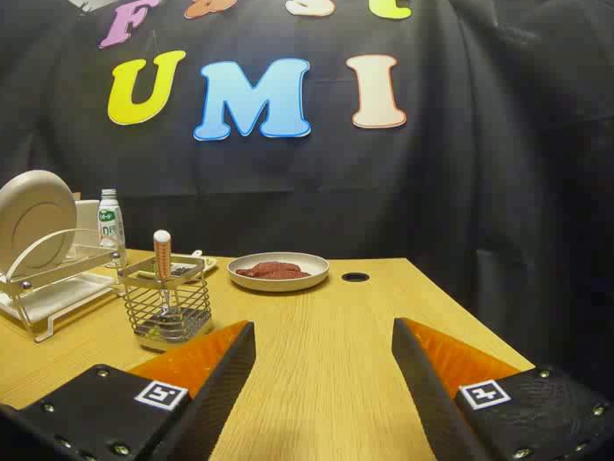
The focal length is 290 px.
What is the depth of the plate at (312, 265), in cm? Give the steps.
Actual size ~ 19.5 cm
Edge pixels: (229, 272), (328, 272)
Size in pixels = 328 - 229 = 99 px
Depth = focal length * actual size / size in pixels = 290 * 19.5 / 99 = 57.1 cm
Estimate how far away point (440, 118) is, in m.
0.814
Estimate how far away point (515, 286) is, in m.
0.642
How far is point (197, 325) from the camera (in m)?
0.280
